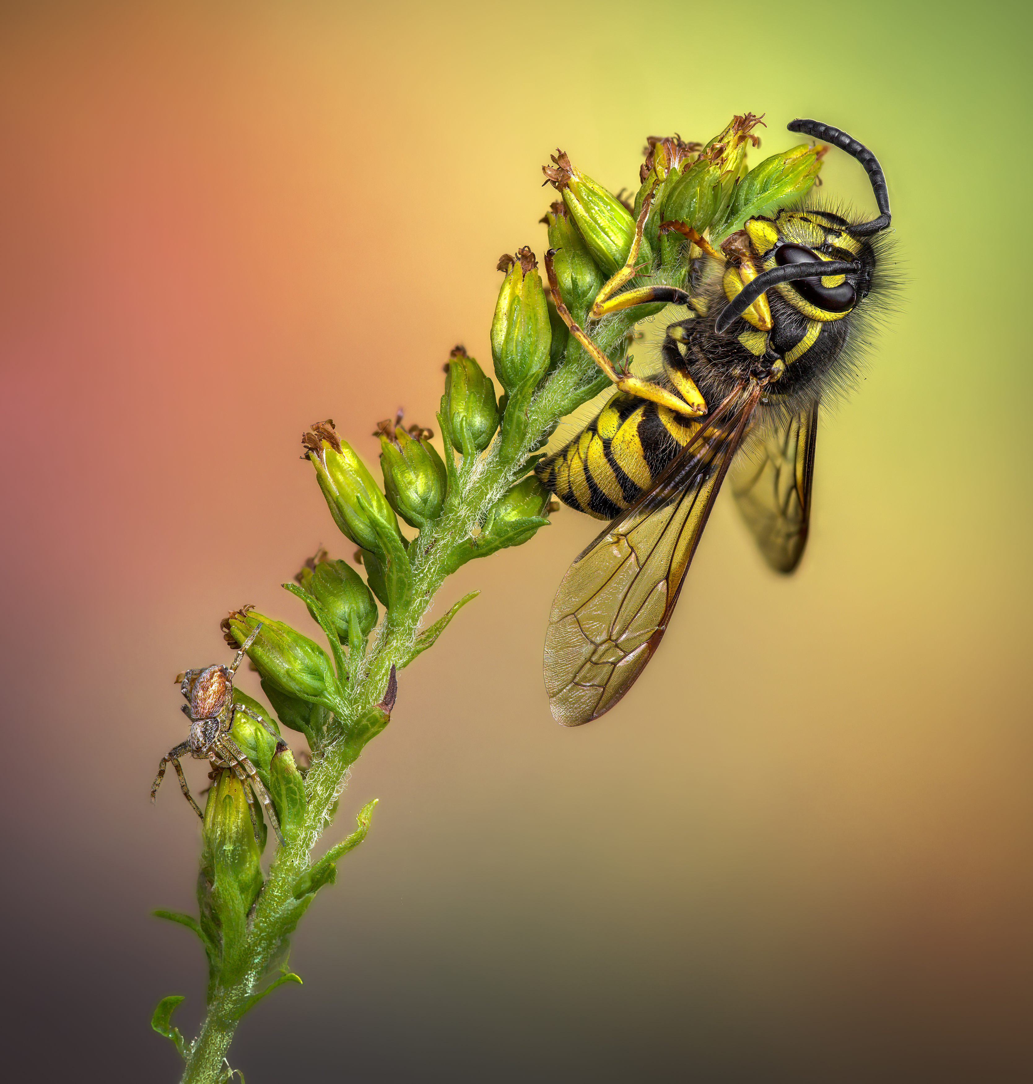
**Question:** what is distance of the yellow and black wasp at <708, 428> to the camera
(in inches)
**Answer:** roughly 1.9 inches

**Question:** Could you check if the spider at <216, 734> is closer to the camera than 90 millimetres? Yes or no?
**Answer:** yes

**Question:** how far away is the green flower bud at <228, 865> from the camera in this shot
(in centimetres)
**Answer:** roughly 3.7 centimetres

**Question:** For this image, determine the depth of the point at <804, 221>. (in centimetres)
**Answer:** roughly 4.6 centimetres

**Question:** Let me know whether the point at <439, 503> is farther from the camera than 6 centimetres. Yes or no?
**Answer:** no

